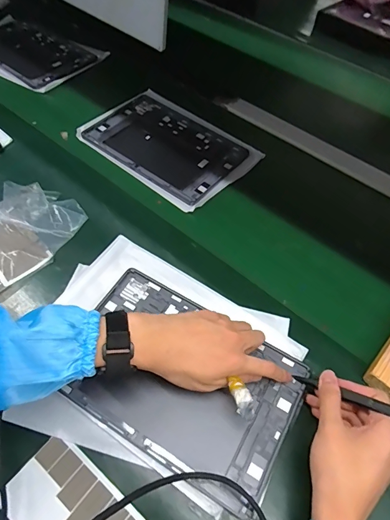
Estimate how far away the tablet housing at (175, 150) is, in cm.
64.1
